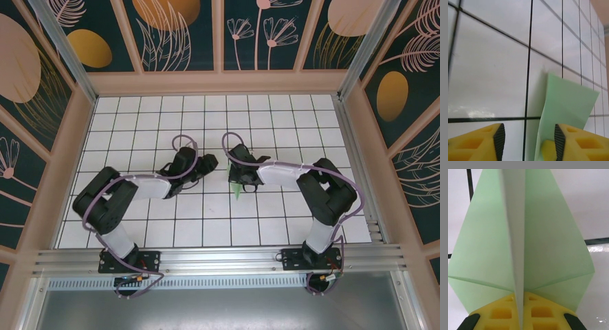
[INFO] the pointed paper plane at <552, 243> z-depth: 9.0 centimetres
[INFO] the spot at <492, 255> to the pointed paper plane at <552, 243> straight line: 4.4 centimetres
[INFO] the spot at <561, 221> distance from lens: 9.0 centimetres
[INFO] the spot at <593, 254> distance to camera: 9.1 centimetres
[INFO] the spot at <492, 255> depth from viewpoint: 9.9 centimetres
[INFO] sensor-to-spot at <509, 224> distance: 9.7 centimetres
[INFO] the spot at <599, 272> camera depth: 9.1 centimetres
